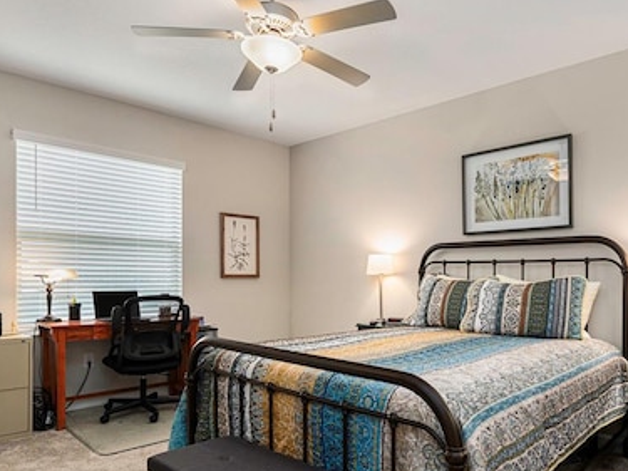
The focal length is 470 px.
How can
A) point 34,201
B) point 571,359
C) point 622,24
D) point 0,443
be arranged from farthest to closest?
point 34,201 → point 0,443 → point 622,24 → point 571,359

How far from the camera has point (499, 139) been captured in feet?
12.6

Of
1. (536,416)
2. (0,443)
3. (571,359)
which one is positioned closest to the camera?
(536,416)

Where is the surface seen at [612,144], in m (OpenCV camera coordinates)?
(2.09, -0.63, 3.21)

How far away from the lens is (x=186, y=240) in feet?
16.3

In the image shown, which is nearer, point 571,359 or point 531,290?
point 571,359

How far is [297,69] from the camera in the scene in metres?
3.74

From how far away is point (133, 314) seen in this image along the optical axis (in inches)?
162

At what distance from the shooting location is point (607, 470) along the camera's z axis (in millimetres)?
2680

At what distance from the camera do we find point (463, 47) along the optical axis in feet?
10.7

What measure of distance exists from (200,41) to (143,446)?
2774 millimetres

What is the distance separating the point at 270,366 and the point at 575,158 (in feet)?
8.92

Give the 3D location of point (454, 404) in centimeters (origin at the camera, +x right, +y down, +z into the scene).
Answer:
(48, 57, 153)

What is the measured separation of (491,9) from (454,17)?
22 centimetres

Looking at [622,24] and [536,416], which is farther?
[622,24]

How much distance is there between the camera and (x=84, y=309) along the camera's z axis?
439cm

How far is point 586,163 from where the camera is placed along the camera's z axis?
10.9 ft

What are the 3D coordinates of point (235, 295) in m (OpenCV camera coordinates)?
(-0.85, 0.68, 5.31)

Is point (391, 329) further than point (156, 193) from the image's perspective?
No

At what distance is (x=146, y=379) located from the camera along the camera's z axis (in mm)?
4498

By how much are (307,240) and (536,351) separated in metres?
3.52

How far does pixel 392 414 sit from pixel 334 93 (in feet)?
10.4

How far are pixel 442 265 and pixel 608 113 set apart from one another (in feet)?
5.66
